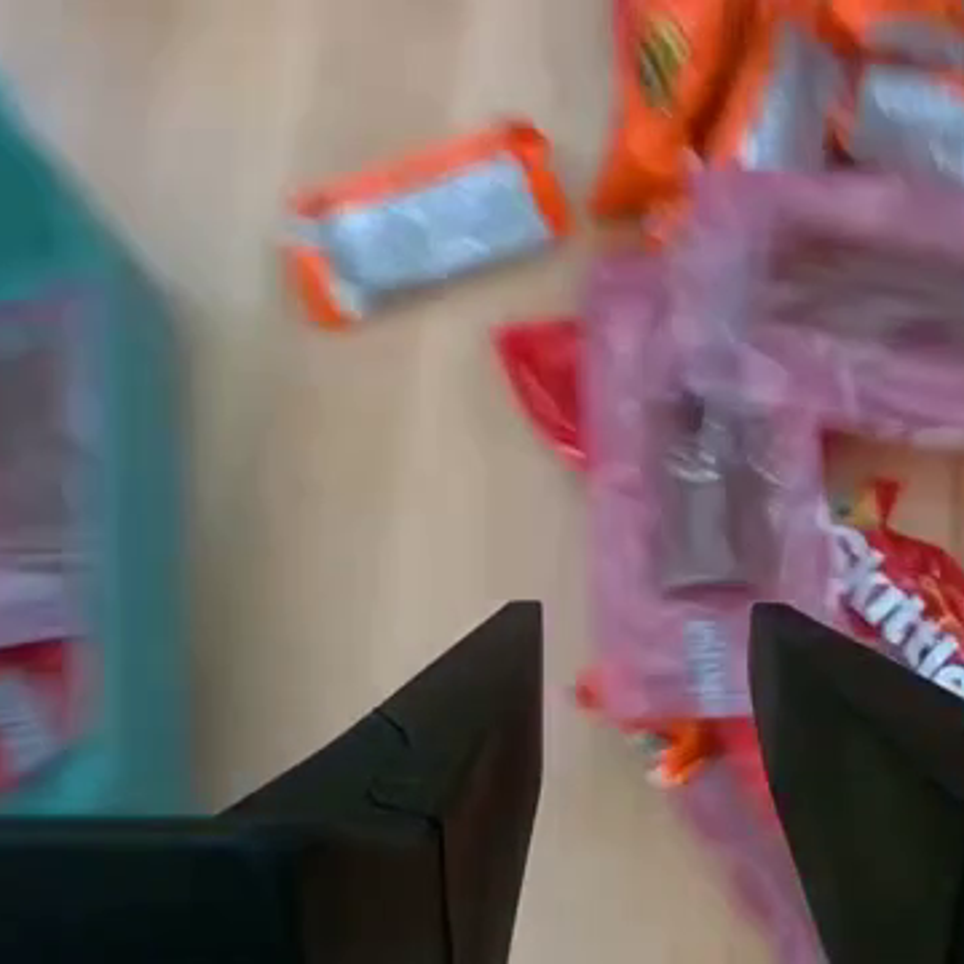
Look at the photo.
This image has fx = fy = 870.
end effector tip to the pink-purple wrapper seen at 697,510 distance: 86mm
